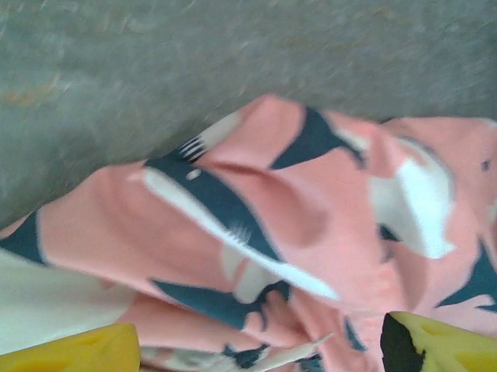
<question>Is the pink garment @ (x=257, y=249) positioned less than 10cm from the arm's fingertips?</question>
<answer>yes</answer>
